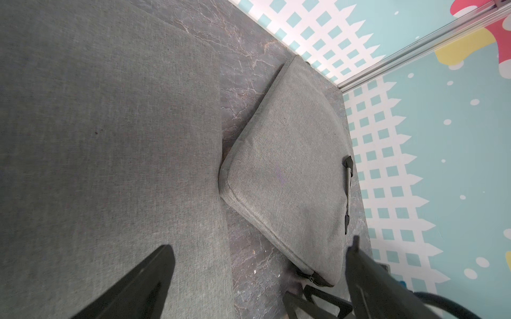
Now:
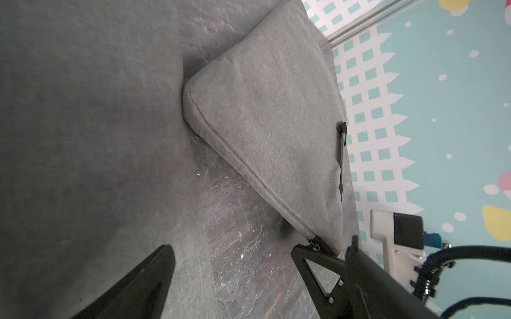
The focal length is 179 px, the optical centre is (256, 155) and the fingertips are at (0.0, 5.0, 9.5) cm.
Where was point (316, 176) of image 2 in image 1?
[321, 214]
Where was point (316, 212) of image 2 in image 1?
[317, 250]
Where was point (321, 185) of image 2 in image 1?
[325, 222]
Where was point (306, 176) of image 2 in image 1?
[311, 218]
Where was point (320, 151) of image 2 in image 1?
[327, 189]
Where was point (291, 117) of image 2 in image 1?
[299, 168]
